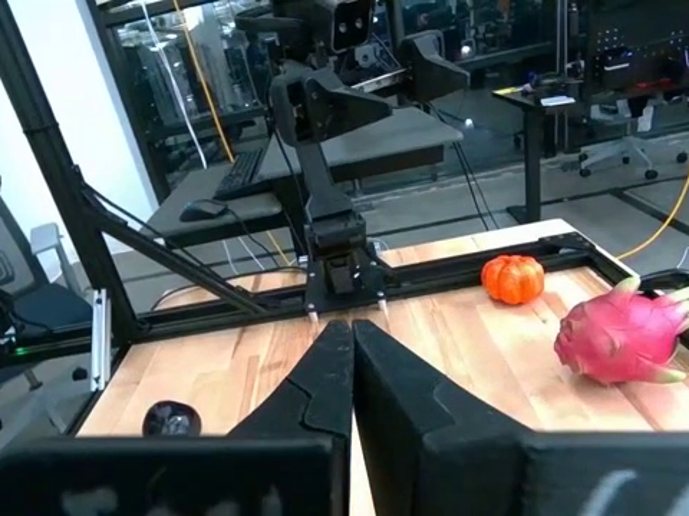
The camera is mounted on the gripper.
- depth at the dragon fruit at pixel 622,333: 46 centimeters
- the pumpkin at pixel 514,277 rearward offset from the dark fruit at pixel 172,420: 16 centimeters
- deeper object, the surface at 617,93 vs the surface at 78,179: The surface at 617,93
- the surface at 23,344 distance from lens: 75 centimeters
